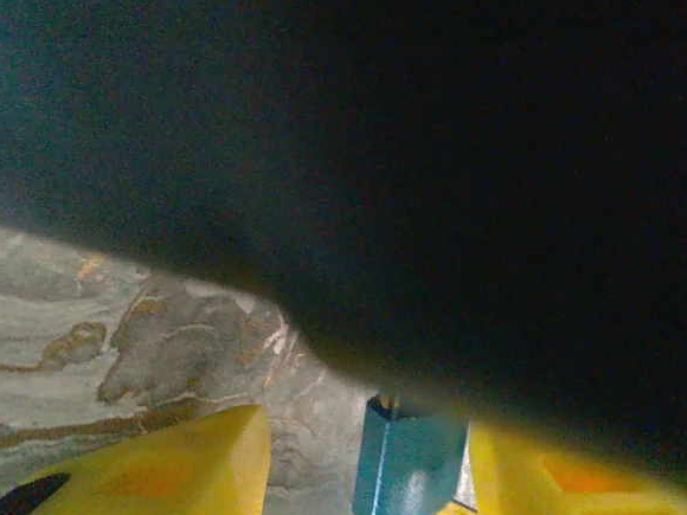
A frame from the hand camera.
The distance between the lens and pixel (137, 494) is 63 millimeters.
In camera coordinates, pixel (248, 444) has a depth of 77 millimeters.
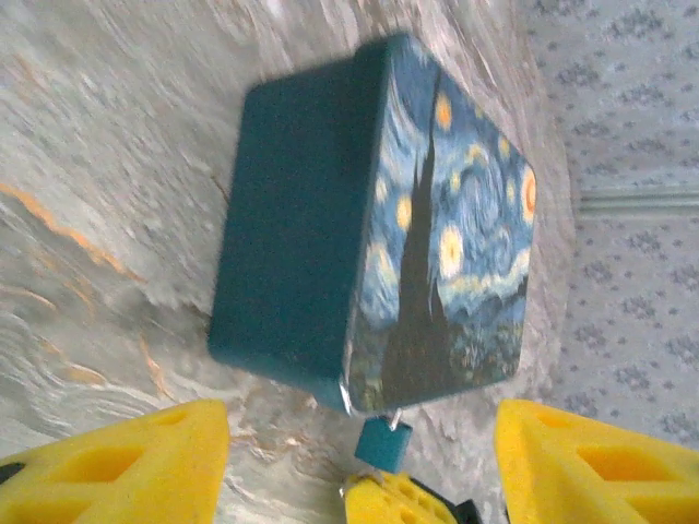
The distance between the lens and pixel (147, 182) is 152 millimeters.
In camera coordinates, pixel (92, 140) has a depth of 137 millimeters.
